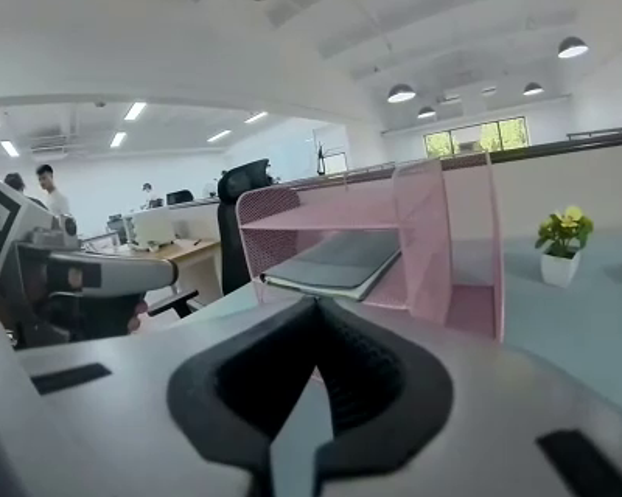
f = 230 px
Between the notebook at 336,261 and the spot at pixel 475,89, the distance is 6308 millimeters.
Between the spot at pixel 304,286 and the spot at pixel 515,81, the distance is 6633 millimeters.
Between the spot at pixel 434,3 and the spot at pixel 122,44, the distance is 4431 millimeters.
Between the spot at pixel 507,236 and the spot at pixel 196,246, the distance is 1525 millimeters.
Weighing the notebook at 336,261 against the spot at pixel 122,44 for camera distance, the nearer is the notebook at 336,261.
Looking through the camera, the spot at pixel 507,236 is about 589 millimeters away.
